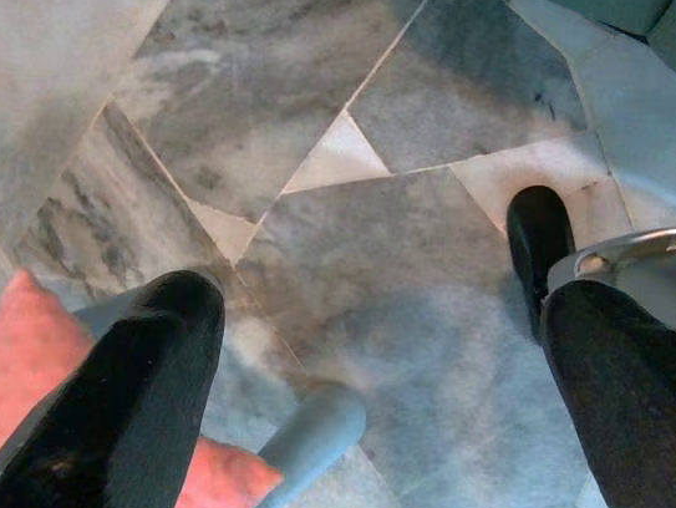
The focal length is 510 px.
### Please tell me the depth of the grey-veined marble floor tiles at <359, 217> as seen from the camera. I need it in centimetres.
About 66.7 centimetres.

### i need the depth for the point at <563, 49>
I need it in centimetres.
About 58.7 centimetres.

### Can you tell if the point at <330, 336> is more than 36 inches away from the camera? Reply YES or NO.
NO.

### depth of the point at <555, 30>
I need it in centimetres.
About 58.8 centimetres.

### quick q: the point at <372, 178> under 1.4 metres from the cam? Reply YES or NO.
YES.

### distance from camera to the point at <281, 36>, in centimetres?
About 68.4 centimetres.

